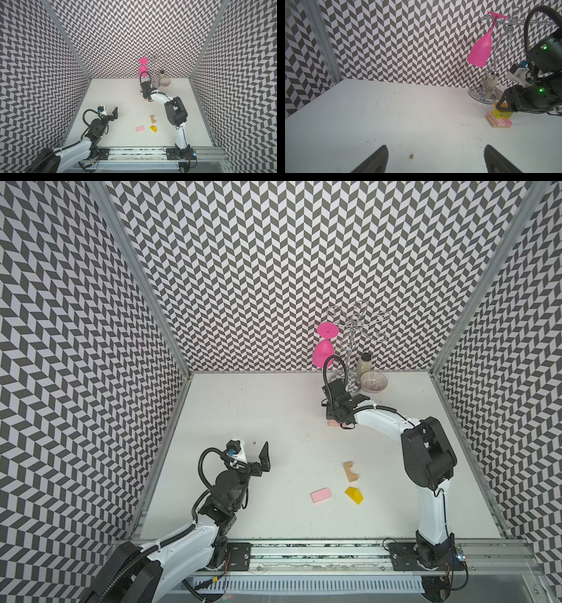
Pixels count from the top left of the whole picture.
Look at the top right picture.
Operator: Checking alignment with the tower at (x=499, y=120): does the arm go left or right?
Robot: right
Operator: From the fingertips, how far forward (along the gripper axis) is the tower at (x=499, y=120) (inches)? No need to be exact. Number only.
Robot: 9
